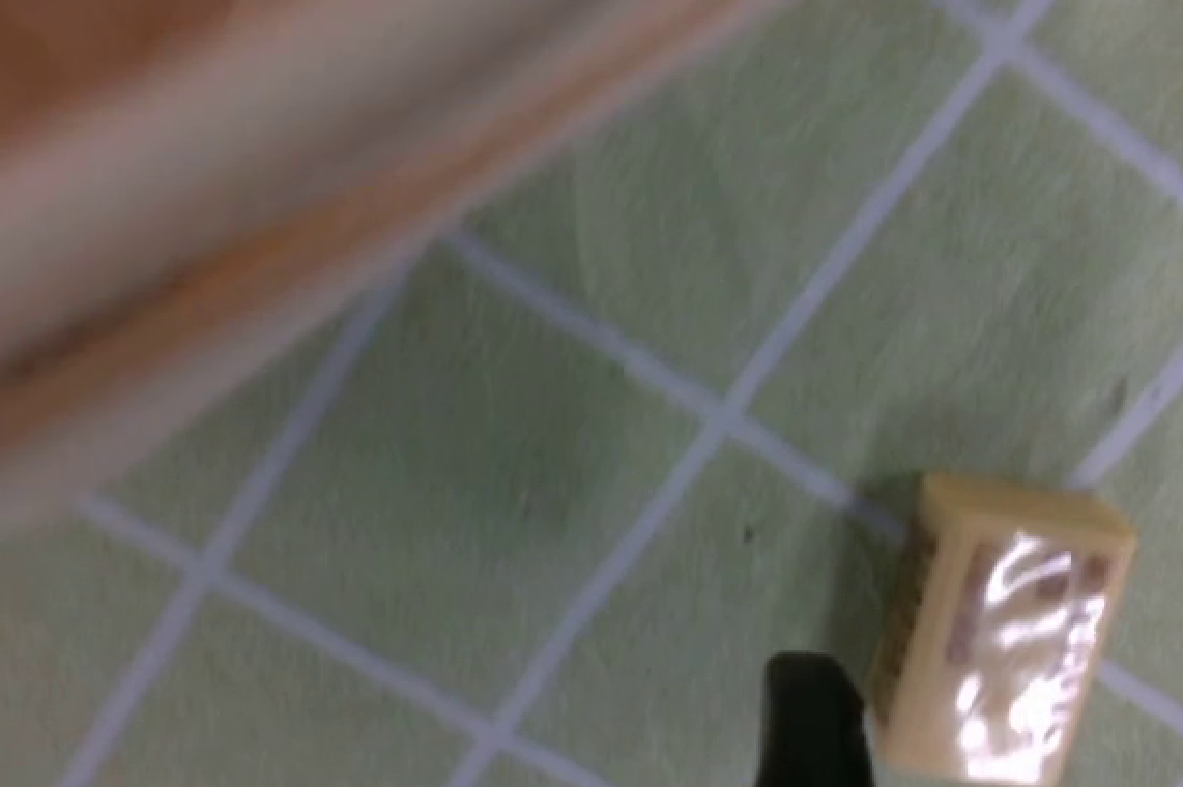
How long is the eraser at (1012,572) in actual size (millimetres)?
35
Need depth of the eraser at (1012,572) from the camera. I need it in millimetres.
140
